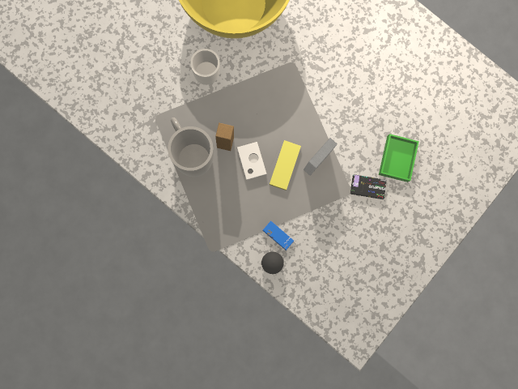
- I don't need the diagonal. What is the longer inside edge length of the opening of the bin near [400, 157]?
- 0.07 m.
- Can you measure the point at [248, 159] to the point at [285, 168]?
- 0.07 m.
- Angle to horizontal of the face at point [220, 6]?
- 0°.
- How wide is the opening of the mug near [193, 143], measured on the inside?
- 0.07 m.
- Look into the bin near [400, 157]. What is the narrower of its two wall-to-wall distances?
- 0.05 m.
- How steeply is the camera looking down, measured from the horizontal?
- 82°.
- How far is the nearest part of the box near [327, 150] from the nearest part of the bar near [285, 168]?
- 0.02 m.
